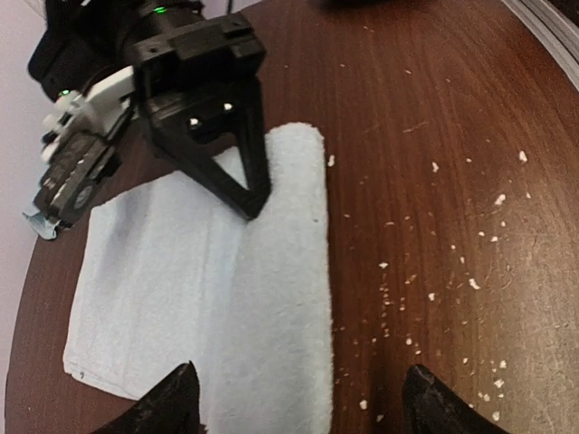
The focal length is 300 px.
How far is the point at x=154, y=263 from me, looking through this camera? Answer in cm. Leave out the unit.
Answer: 19.9
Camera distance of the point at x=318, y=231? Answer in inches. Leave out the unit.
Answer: 5.7
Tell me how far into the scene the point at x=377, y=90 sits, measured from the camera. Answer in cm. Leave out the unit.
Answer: 20.0
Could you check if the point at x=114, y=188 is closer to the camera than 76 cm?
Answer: yes
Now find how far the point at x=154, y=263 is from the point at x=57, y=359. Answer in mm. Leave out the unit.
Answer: 195
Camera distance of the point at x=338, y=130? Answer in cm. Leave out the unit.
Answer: 19.7
